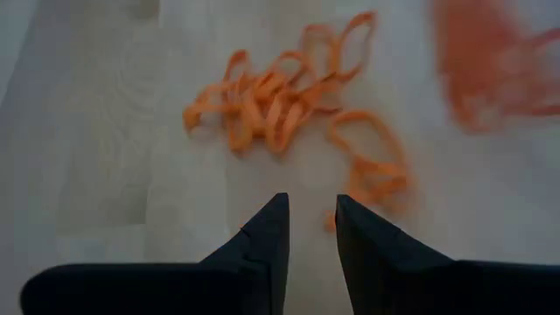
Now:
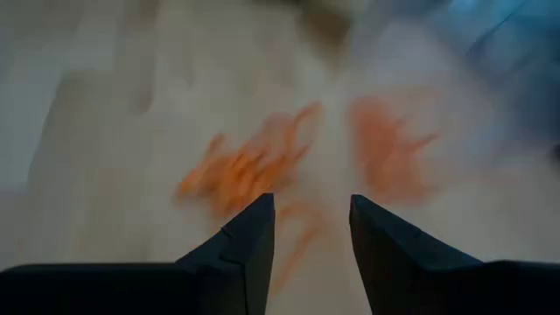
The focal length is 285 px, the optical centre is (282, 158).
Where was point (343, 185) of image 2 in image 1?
[409, 112]
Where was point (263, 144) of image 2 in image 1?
[301, 61]
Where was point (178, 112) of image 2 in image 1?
[190, 22]
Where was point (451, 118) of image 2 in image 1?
out of view
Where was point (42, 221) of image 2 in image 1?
[19, 155]
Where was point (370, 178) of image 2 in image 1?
[449, 104]
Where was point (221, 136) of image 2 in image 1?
[245, 51]
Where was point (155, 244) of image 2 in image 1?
[158, 186]
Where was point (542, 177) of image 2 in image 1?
out of view
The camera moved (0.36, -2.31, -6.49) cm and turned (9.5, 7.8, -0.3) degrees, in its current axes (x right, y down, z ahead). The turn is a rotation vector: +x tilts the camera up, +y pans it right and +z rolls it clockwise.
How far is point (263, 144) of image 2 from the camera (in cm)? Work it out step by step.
Same point in image 1: (301, 61)
Lens distortion: small
With the camera's turn undone = (301, 61) rotated by (-9.5, -7.8, 0.3) degrees = (262, 111)
Shift in y = 111 − 144 = -33 px
Pixels from centre = 111 − 158 = -47 px
Depth = (focal length × move down − pixels from centre × move ahead) ÷ shift = (285 × (-2.31) − (-47) × (-6.49)) ÷ (-33) = (-658.35 − 305.03) ÷ (-33) = -963.38 ÷ (-33) = 29.2 cm
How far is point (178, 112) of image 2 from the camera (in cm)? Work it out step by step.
Same point in image 1: (190, 22)
Lens distortion: small
With the camera's turn undone = (190, 22) rotated by (-9.5, -7.8, 0.3) degrees = (153, 70)
Shift in y = 70 − 112 = -42 px
Pixels from centre = 70 − 158 = -88 px
Depth = (focal length × move down − pixels from centre × move ahead) ÷ shift = (285 × (-2.31) − (-88) × (-6.49)) ÷ (-42) = (-658.35 − 571.12) ÷ (-42) = -1229.47 ÷ (-42) = 29.3 cm
